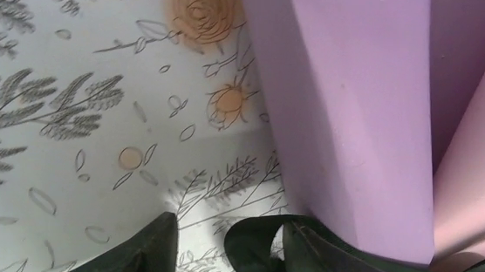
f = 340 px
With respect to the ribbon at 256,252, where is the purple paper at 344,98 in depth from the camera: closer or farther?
Closer.

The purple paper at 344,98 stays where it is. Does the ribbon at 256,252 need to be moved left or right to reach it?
Right.

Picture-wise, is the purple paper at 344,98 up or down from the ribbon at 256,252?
Up.

